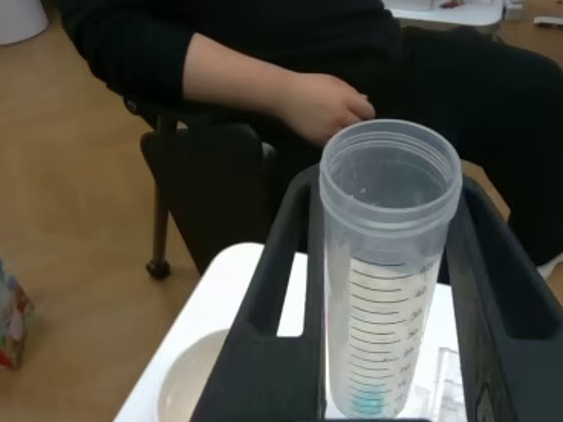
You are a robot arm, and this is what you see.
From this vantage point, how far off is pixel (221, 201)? 704 mm or so.
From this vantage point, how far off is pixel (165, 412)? 264 mm or so.
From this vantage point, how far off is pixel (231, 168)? 650 mm or so.
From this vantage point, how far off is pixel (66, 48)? 2421 mm or so.
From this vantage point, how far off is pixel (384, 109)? 765 mm or so.
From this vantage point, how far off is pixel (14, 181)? 1743 mm or so.
